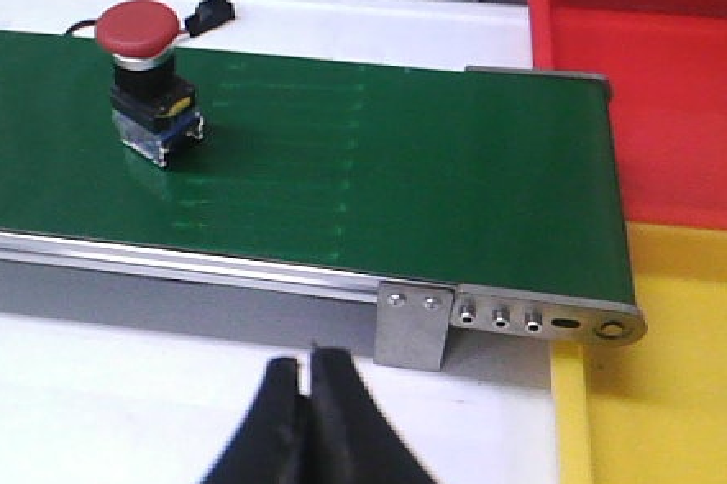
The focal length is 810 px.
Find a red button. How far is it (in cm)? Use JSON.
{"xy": [140, 27], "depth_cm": 35.6}
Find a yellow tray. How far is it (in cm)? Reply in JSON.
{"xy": [694, 429], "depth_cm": 37.4}
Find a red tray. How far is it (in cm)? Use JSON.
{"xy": [713, 54], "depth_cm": 55.6}
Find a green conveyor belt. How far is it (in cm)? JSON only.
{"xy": [393, 173], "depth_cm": 39.7}
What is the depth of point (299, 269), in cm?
36.2
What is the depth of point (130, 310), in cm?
43.1
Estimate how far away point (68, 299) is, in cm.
43.8
